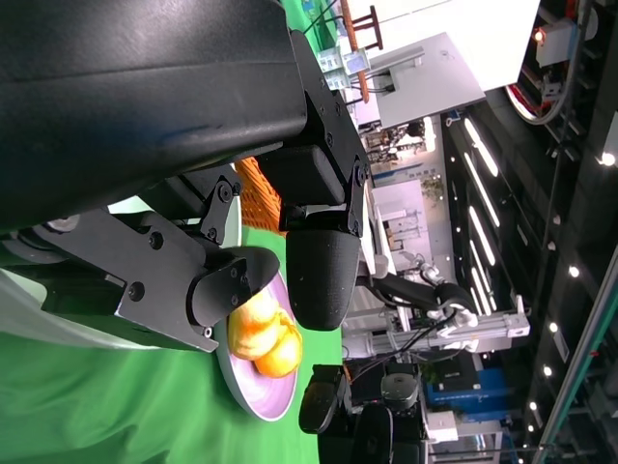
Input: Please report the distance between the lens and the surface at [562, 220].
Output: 183.2 in, roughly.
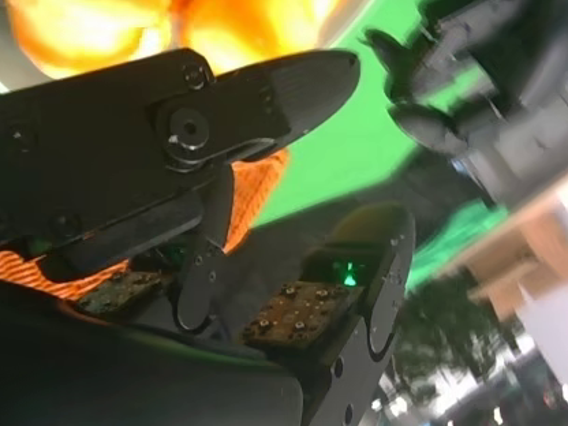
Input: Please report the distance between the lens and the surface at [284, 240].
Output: 41.0 in, roughly.
